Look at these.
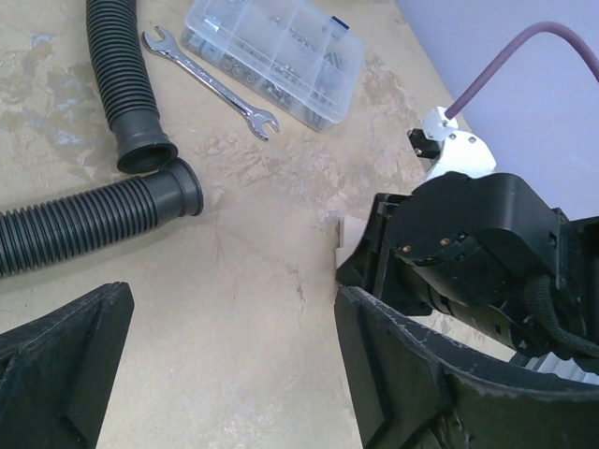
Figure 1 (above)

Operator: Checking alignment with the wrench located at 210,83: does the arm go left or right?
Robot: Left.
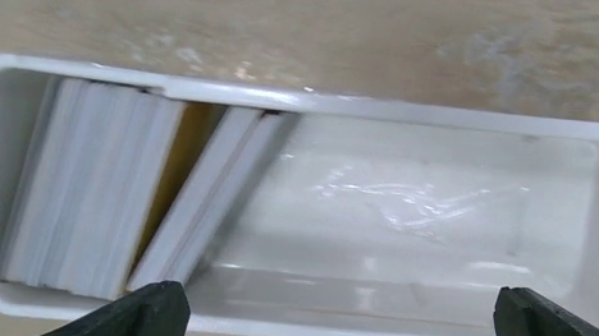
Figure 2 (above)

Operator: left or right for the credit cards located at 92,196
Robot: Left.
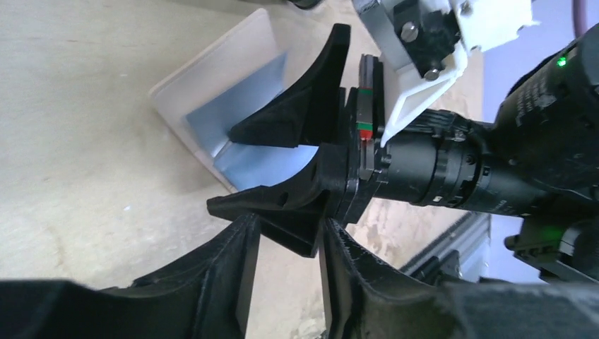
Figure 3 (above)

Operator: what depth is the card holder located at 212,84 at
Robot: 0.23 meters.
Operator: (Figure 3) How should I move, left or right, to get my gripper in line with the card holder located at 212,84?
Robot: Left.
